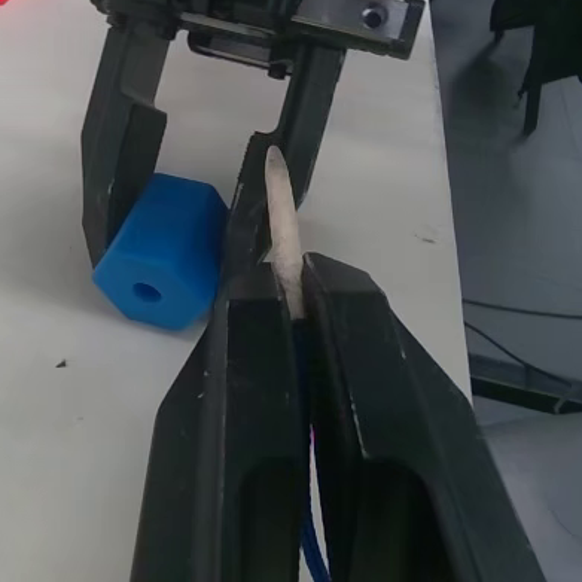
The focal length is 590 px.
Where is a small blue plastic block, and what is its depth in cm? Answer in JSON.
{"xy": [157, 270], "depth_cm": 15.2}
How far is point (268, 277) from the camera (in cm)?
8.2
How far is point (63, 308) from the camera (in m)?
0.176
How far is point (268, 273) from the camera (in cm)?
8.4
